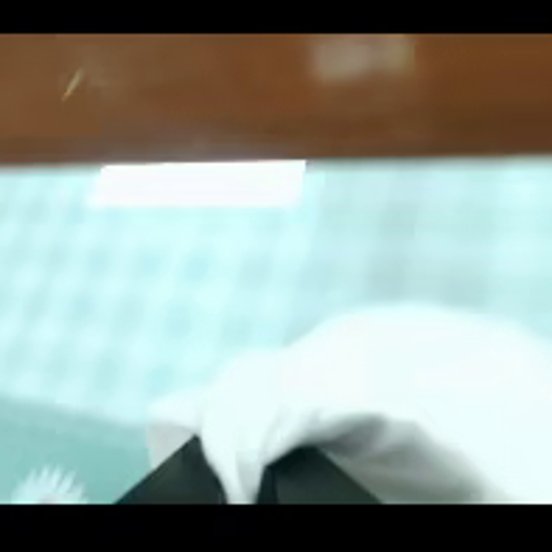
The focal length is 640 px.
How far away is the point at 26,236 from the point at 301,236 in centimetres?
43.0

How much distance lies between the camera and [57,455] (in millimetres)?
726

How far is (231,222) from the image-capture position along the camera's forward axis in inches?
31.19

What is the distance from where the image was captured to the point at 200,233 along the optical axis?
0.802 m

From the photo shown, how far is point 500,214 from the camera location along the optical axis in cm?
66.8

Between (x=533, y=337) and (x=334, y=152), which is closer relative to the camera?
(x=533, y=337)

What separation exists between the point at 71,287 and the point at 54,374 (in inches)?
4.81

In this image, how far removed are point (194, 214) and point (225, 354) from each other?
20.7cm

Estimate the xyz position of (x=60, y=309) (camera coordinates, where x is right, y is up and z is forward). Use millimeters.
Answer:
(-284, -44, 830)

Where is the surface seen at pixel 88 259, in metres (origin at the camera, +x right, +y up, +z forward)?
(-0.253, 0.023, 0.854)

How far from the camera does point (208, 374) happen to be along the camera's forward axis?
70.0 centimetres

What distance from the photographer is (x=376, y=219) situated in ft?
2.361

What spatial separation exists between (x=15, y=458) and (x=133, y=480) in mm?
175

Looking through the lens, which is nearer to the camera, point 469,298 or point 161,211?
point 469,298

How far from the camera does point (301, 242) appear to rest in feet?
2.430

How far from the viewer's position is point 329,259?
0.717 meters

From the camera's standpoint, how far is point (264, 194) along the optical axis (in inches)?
31.25

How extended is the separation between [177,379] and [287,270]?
0.174 m

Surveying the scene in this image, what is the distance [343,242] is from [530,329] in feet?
0.710

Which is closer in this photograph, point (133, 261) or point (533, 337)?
point (533, 337)

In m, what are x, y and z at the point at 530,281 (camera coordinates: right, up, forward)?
(0.239, -0.006, 0.621)
